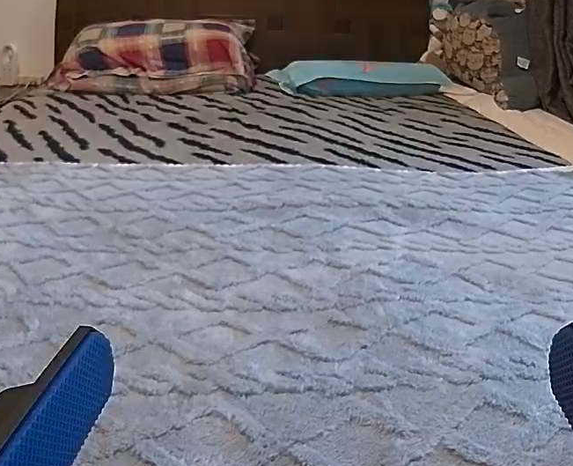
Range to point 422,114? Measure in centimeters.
Roughly 147.6 centimeters
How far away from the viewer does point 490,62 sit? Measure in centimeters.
Roughly 165.8 centimeters
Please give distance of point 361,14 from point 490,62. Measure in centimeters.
Roughly 57.2 centimeters
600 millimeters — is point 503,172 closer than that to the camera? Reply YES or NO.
NO
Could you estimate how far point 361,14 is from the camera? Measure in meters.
Roughly 1.965 meters
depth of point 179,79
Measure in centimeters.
Roughly 161.0 centimeters
